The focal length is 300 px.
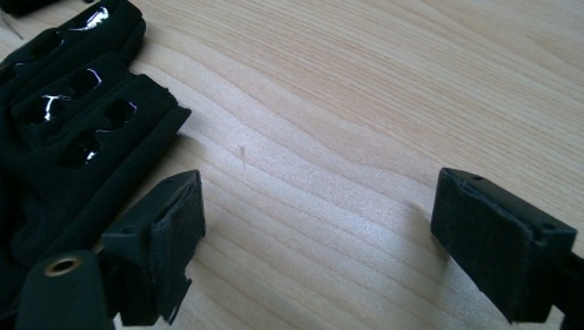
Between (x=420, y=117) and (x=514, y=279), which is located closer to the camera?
(x=514, y=279)

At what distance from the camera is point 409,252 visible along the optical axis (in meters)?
0.099

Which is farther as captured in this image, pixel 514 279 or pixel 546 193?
pixel 546 193

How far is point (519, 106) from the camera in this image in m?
0.131

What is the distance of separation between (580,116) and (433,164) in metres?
0.074

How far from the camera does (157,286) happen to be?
0.207 ft

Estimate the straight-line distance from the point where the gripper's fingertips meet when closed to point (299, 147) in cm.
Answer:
1.6

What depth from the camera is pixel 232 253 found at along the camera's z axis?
9.9 centimetres

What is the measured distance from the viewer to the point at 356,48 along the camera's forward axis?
0.148 meters

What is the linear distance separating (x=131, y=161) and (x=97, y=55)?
0.057 meters

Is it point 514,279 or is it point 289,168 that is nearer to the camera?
point 514,279

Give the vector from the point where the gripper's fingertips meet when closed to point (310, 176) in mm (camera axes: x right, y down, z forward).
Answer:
(-2, -2, 1)

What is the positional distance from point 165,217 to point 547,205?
0.422 feet

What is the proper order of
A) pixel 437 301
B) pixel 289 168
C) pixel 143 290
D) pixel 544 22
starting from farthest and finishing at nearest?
pixel 544 22 > pixel 289 168 > pixel 437 301 > pixel 143 290

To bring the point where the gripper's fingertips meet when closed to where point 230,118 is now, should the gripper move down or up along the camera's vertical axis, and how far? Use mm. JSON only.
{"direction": "up", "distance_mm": 26}

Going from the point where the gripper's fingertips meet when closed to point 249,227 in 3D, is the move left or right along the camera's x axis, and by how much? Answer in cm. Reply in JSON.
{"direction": "left", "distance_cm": 2.3}

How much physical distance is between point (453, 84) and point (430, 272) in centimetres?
8.8

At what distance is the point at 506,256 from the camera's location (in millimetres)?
64

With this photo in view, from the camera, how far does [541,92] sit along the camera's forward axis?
0.444ft

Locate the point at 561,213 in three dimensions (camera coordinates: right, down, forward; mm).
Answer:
(97, 18, 107)

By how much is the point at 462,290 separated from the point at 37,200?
0.464ft

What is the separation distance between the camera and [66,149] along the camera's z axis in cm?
10.1

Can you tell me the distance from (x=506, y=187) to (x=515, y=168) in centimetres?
1.0

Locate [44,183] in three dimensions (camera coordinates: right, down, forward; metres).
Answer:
(-0.082, 0.006, 0.099)

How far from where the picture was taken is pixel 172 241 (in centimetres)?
6.8

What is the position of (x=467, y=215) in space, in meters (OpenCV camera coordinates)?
(0.044, 0.013, 0.075)

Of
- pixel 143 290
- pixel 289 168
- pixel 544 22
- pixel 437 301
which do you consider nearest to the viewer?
pixel 143 290
